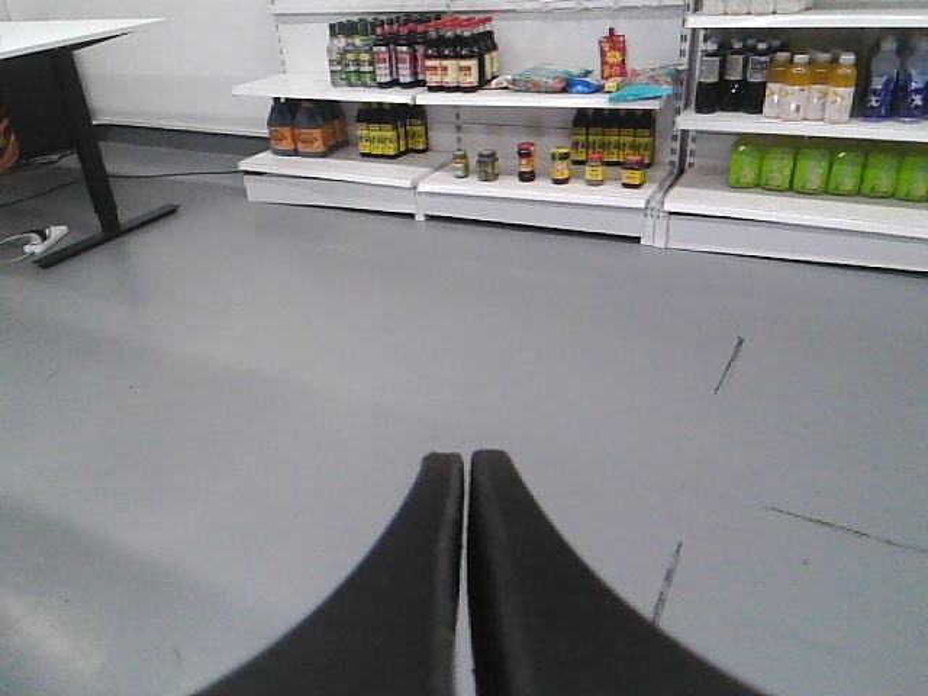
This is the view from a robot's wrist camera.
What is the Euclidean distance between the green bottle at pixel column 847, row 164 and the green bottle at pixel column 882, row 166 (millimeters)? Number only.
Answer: 96
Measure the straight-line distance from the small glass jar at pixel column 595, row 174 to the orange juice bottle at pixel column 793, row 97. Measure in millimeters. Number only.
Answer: 679
